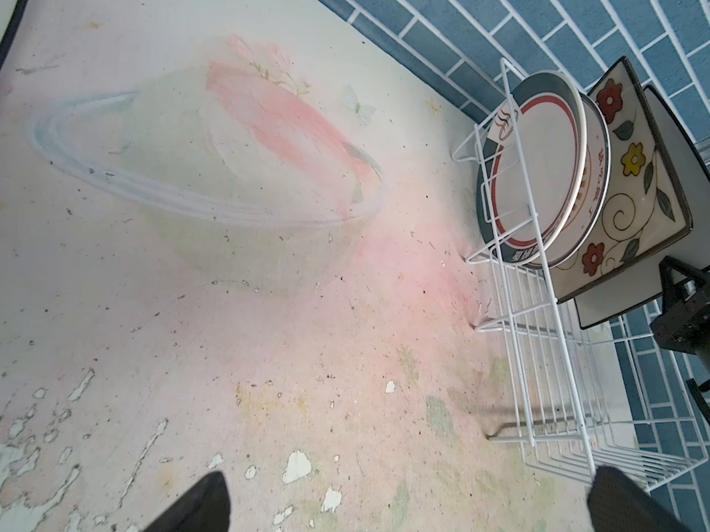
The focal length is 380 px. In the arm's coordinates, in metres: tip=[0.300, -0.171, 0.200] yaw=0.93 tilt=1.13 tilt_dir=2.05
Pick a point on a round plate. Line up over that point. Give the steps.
Round plate: at (574, 232)
Spot straight below the gripper: (191, 472)
Gap right in the picture ≈ 0.276 m
Gap up in the picture ≈ 0.202 m
Picture right, in the arm's axes = (cos(yaw), sin(yaw)) = (cos(0.93), sin(0.93)) = (0.598, 0.802)
Picture up, in the arm's axes = (-sin(yaw), cos(yaw)) = (-0.802, 0.598)
Move = gap right × picture right + gap up × picture up = 0.276 × (0.598, 0.802) + 0.202 × (-0.802, 0.598) = (0.003, 0.342) m
New position = tip + move = (0.300, -0.171) + (0.003, 0.342) = (0.303, 0.171) m
Distance to move = √(0.003² + 0.342²) = 0.342 m
Already lined up (within 0.02 m)? 0.342 ≥ 0.02, so no
